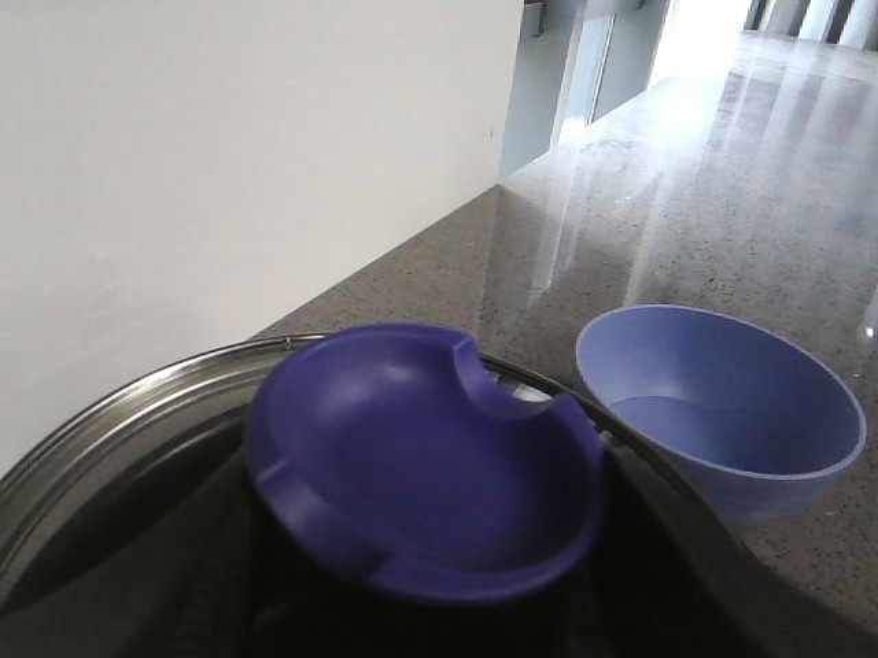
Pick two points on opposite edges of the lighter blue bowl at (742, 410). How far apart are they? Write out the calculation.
Real size ≈ 14.8 cm
Edges: (630, 307), (824, 488)
Size in pixels = √((824 − 630)² + (488 − 307)²) = 265 px
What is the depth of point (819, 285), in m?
0.624
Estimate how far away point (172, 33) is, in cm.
32.9
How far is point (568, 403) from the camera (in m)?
0.125
